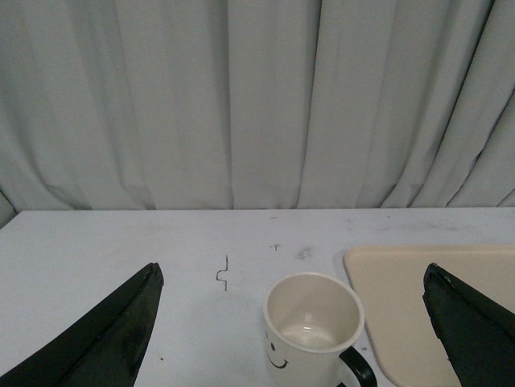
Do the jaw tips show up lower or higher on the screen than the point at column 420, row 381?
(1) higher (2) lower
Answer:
(1) higher
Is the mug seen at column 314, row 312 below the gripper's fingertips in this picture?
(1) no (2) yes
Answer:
(2) yes
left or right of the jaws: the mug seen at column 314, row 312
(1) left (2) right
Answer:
(2) right
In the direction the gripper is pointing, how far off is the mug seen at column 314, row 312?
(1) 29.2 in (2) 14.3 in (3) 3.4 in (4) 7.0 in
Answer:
(4) 7.0 in
